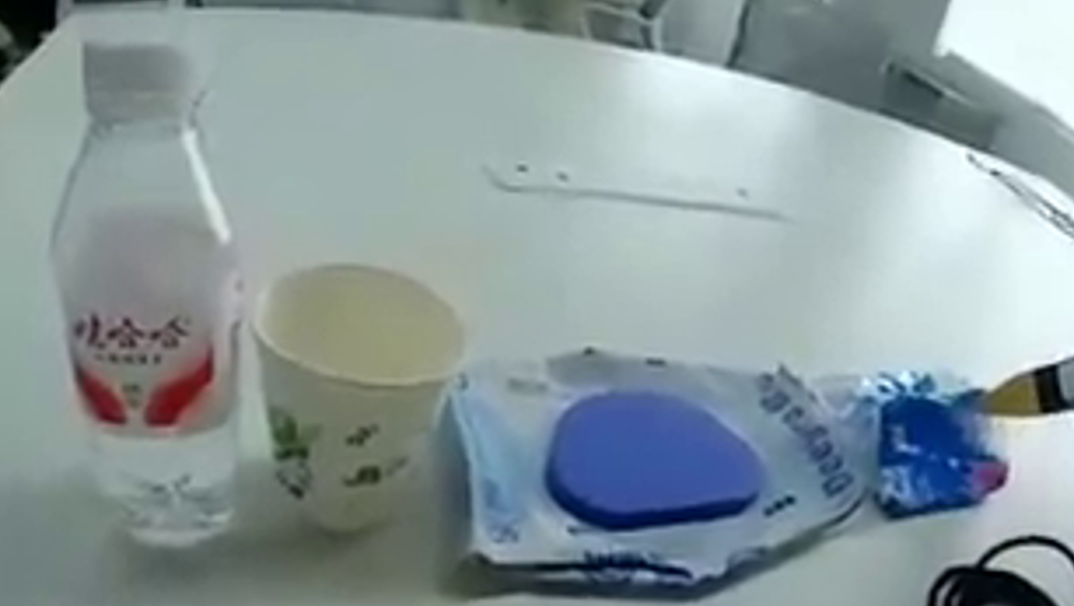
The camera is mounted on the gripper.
Tell me which is smaller in real life, the pouch or the cup. Return JSON.
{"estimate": "cup"}
Would a person carrying the cup over to the bottle have to move it toward the right or the left side of the photo? Return JSON.
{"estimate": "left"}
to bring the bottle to the pouch, closer to camera or farther from camera? Return JSON.
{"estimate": "farther"}
